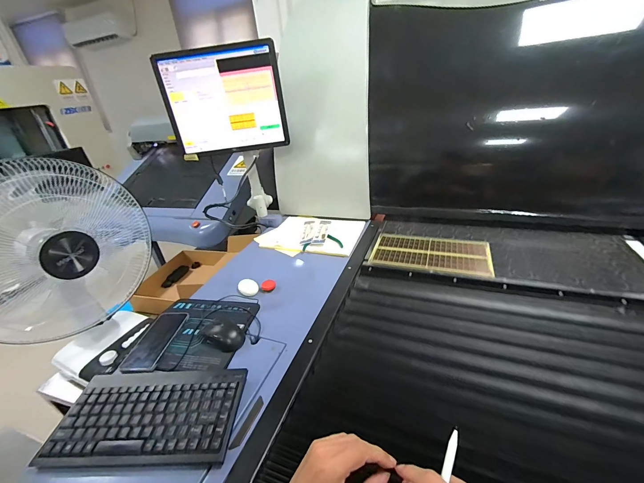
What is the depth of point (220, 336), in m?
0.616
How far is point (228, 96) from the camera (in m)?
0.923
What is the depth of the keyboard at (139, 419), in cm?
48.0
